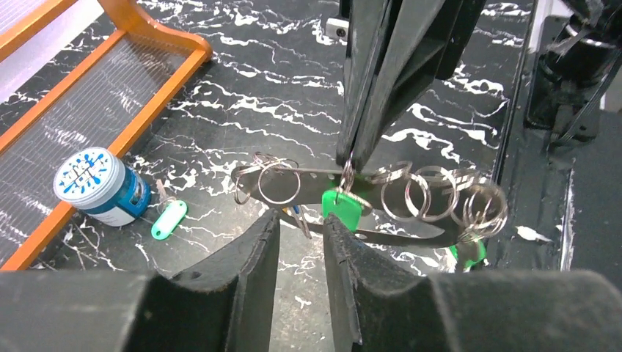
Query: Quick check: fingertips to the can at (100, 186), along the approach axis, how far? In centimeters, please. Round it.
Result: 11 centimeters
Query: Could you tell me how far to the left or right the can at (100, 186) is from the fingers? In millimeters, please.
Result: left 199 millimeters
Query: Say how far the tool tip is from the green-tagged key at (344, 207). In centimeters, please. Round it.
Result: 2 centimeters
